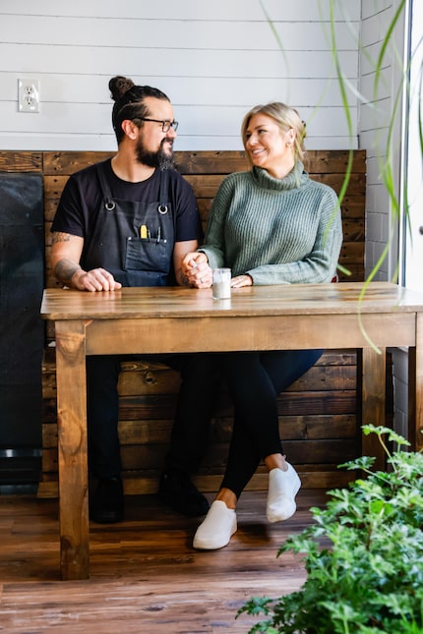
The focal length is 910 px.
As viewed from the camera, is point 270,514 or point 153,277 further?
point 153,277

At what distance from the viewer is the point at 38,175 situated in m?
3.69

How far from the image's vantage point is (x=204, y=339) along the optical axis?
97.3 inches

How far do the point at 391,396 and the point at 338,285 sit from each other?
0.58m

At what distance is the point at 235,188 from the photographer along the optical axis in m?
3.30

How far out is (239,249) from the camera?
128 inches

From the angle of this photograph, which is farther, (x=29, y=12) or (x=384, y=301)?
(x=29, y=12)

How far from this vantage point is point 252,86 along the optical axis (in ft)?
12.5

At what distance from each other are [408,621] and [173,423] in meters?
1.95

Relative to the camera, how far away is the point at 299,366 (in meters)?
3.03

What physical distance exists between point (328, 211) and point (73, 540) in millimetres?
1450

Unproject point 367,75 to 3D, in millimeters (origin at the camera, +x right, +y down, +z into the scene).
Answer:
(652, -1011, 3793)

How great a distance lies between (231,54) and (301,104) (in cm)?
36

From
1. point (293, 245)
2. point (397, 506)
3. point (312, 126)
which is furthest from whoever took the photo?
point (312, 126)

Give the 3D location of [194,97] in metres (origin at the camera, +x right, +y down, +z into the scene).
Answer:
(-0.07, -0.91, 3.78)

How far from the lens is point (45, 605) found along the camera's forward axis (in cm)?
236

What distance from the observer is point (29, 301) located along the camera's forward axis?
3730mm

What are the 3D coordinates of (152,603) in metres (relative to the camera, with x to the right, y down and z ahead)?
(-0.15, 0.74, 2.36)

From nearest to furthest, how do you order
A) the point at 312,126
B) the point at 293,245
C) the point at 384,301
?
the point at 384,301 → the point at 293,245 → the point at 312,126

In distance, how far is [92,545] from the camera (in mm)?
2773

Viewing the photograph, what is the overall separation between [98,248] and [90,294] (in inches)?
18.2

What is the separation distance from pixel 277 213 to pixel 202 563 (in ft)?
4.16

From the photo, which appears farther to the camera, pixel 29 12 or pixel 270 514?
pixel 29 12
